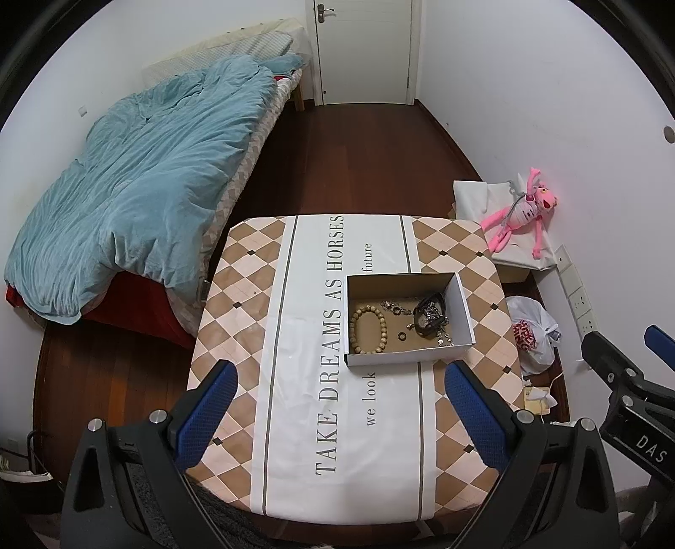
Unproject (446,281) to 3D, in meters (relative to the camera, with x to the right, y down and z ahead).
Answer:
(0.175, -0.010, 0.396)

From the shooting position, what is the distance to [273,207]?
48.64 inches

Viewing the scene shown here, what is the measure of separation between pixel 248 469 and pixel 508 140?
142.3 centimetres

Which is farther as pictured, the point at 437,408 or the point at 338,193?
the point at 338,193

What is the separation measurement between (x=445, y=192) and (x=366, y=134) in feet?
2.555

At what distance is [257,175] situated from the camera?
1399 millimetres

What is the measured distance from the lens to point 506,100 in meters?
0.758

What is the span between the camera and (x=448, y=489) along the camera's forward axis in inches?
10.66

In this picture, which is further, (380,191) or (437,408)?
(380,191)

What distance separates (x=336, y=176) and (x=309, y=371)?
1.220 meters

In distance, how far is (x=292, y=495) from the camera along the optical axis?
0.280m

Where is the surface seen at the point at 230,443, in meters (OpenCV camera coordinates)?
(-0.166, 0.240, 0.320)

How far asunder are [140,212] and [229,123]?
45.2 cm

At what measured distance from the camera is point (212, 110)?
695 millimetres

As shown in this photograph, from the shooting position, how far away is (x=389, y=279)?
39.1cm

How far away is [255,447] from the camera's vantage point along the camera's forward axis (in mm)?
319

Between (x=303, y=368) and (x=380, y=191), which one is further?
(x=380, y=191)
